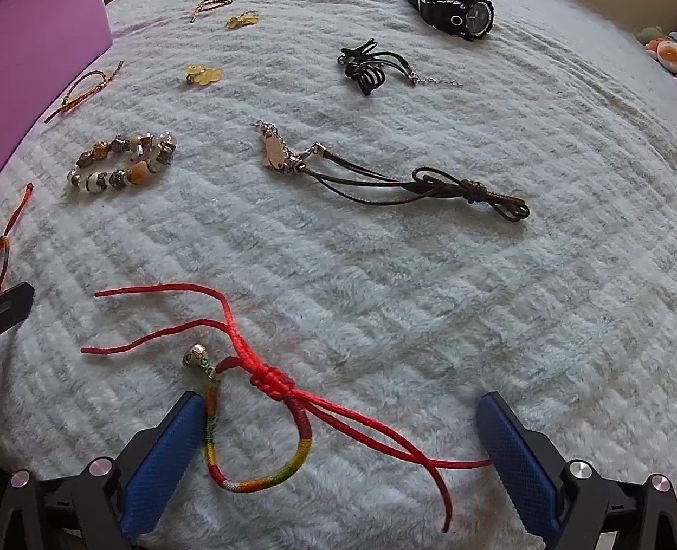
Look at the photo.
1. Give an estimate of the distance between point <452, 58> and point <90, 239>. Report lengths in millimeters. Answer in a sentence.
The Euclidean distance from point <452, 58> to point <90, 239> measures 264 mm.
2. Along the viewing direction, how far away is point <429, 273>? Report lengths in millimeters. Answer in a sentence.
Seen from the camera, point <429, 273> lies at a depth of 120 mm.
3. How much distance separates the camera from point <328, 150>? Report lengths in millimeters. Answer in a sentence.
Along the camera's viewing axis, point <328, 150> is 145 mm out.
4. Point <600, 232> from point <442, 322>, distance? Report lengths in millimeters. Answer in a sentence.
Between point <600, 232> and point <442, 322>, the distance is 110 mm.
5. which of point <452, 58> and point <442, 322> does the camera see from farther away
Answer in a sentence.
Comparing point <452, 58> with point <442, 322>, the object at greater depth is point <452, 58>.
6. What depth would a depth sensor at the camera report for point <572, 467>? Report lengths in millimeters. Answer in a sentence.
Point <572, 467> appears at a camera distance of 58 mm.
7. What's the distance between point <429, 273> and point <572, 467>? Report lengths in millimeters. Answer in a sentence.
In the real scene, point <429, 273> and point <572, 467> are separated by 82 mm, point to point.
